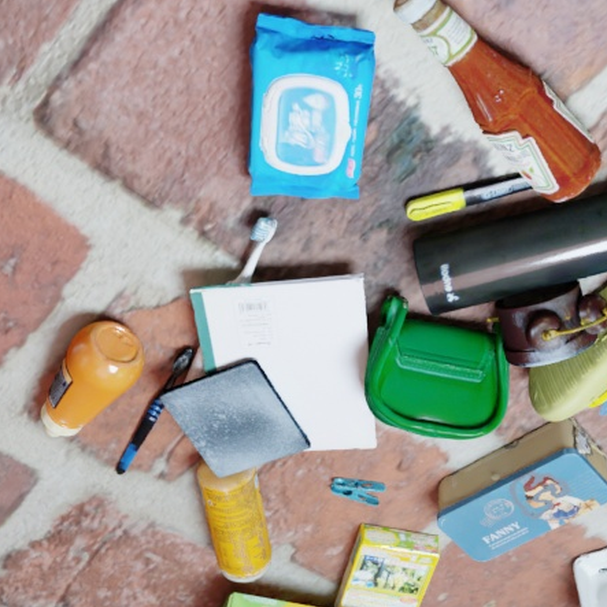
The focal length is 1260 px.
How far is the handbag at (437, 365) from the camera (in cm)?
112.0
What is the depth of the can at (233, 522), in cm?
126.9
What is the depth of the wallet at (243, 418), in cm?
116.1
